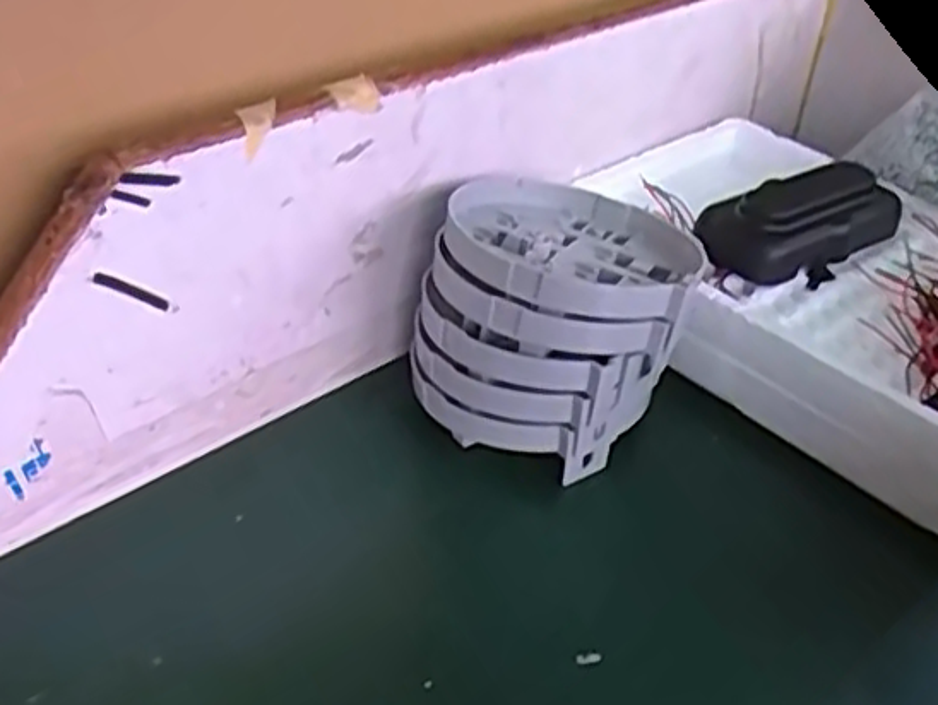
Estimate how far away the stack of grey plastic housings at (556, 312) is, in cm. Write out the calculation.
Edges: (592, 191), (492, 448)
True size ≈ 11.9 cm
Size in pixels = sqrt((592 - 492)^2 + (448 - 191)^2) = 276 px
Focal length ≈ 990 px
Distance from the camera = focal length * true size / size in pixels = 990 * 11.9 / 276 = 42.7 cm
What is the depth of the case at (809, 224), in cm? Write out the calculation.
Edges: (716, 270), (895, 193)
True size ≈ 9.3 cm
Size in pixels = sqrt((895 - 716)^2 + (270 - 193)^2) = 195 px
Distance from the camera = focal length * true size / size in pixels = 990 * 9.3 / 195 = 47.2 cm
